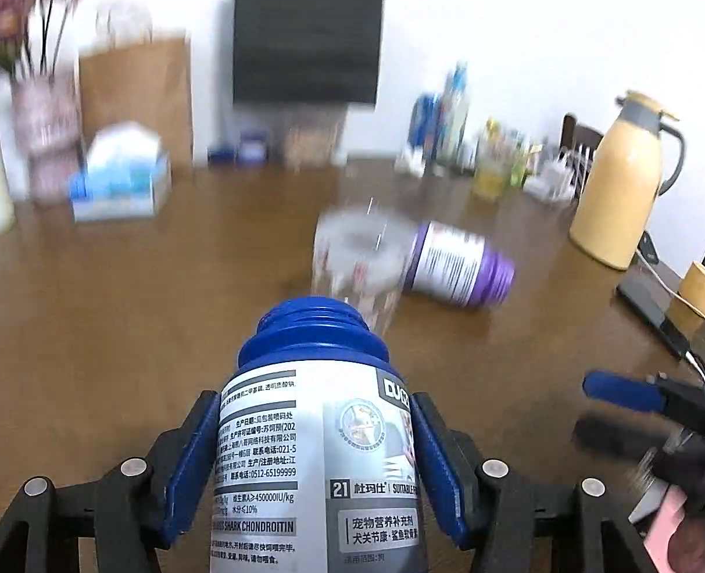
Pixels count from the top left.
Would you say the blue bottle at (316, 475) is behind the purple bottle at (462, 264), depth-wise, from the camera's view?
no

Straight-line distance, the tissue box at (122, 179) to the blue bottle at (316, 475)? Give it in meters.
I get 0.472 m.

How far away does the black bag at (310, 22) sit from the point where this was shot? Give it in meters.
0.457 m or so.

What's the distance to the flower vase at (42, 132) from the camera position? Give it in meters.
Its depth is about 0.370 m.

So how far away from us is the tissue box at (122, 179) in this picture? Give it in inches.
Looks like 15.4 in.

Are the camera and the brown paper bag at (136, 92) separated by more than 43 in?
no

